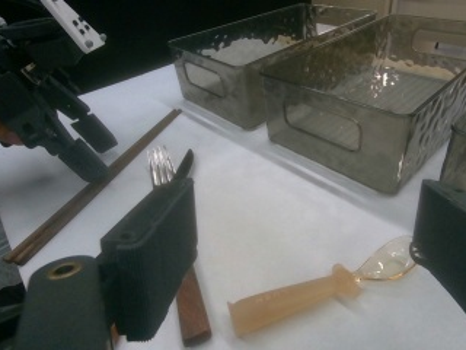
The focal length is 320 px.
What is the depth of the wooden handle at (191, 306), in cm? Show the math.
True size: about 1.5 cm
Endpoints: (178, 309), (203, 304)
Size in pixels = sqrt((203 - 178)^2 + (309 - 304)^2) = 25 px
Distance from the camera = focal length * true size / size in pixels = 320 * 1.5 / 25 = 19.2 cm
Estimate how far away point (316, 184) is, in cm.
28.5
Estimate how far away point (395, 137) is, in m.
0.230
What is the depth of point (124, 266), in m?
0.063
